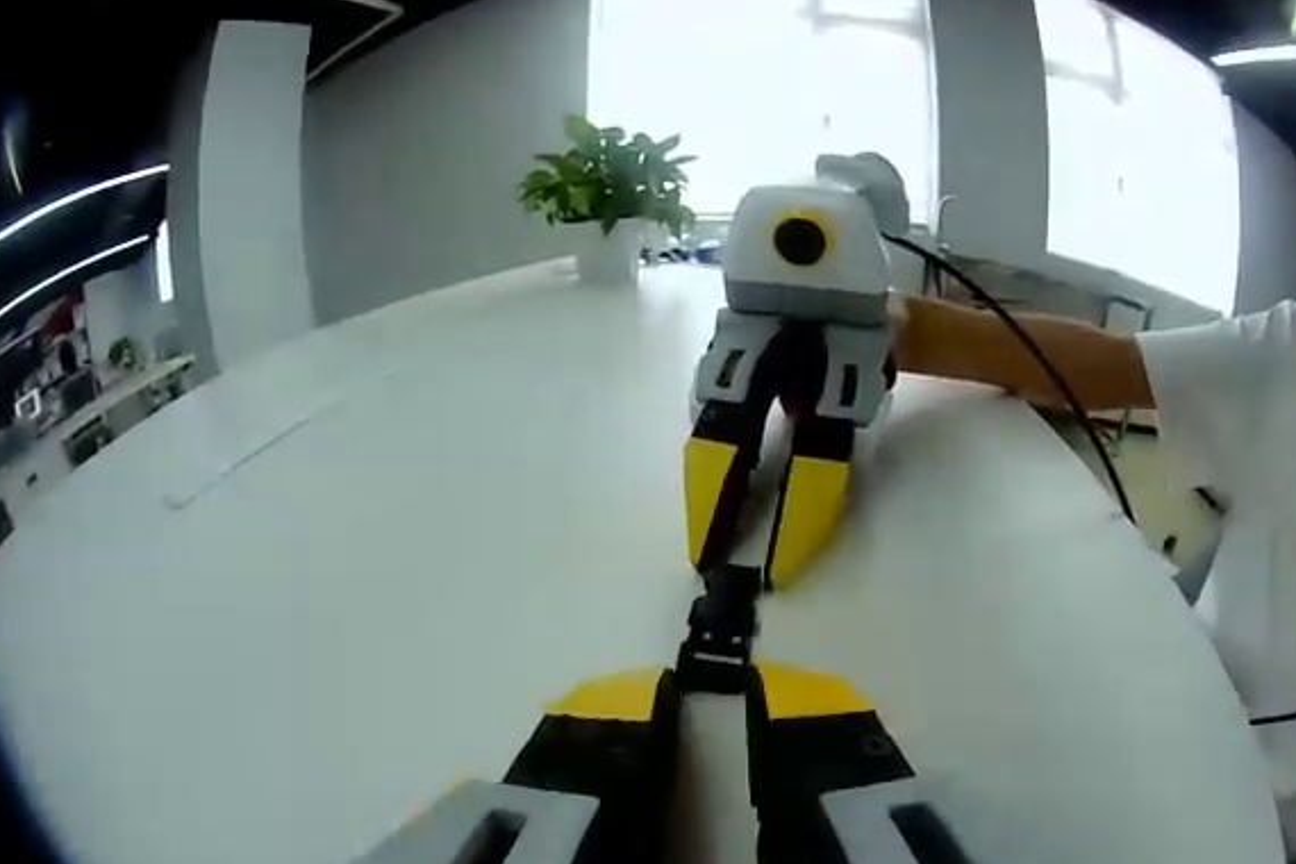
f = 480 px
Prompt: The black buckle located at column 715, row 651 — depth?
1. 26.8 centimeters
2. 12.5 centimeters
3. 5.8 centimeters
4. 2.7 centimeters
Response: 2

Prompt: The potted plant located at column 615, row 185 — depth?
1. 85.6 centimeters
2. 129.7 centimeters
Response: 1

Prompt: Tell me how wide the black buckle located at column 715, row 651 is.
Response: 1.9 centimeters

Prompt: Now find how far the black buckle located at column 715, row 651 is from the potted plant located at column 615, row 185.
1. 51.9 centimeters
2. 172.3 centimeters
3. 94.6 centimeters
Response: 3

